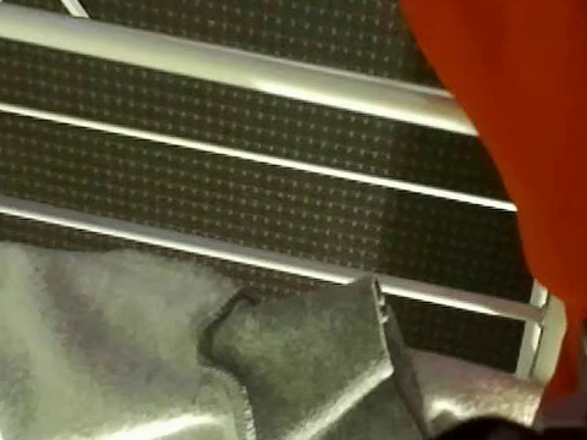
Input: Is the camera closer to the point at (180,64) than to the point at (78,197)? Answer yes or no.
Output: Yes
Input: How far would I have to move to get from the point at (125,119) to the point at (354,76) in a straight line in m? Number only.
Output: 1.24
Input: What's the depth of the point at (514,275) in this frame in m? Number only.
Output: 1.39
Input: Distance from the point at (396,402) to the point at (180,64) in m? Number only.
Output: 0.12
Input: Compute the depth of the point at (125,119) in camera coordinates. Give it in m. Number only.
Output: 1.48
